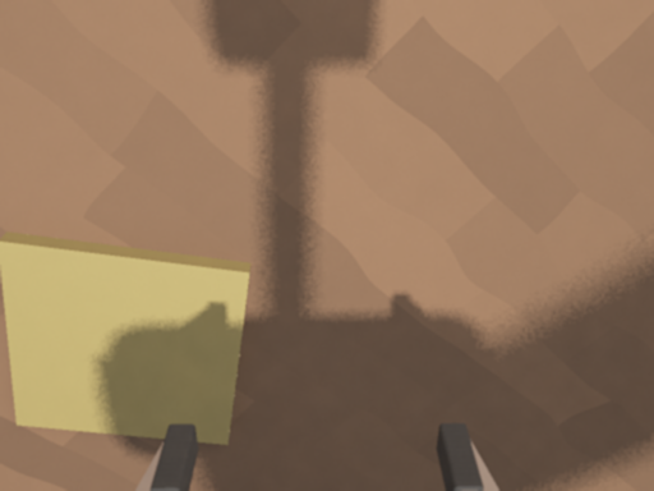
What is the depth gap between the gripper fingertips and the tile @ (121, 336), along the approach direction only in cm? 7.6 centimetres.
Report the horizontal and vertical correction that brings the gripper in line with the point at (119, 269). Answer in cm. Left by 7.0 centimetres / up by 0.2 centimetres.
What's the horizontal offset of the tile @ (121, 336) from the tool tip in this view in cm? Left by 7.4 centimetres.
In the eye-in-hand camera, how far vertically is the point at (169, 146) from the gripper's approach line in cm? Up by 4.4 centimetres.
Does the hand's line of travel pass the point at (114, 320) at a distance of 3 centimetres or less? No.
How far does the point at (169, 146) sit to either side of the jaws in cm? Left by 4.9 centimetres.
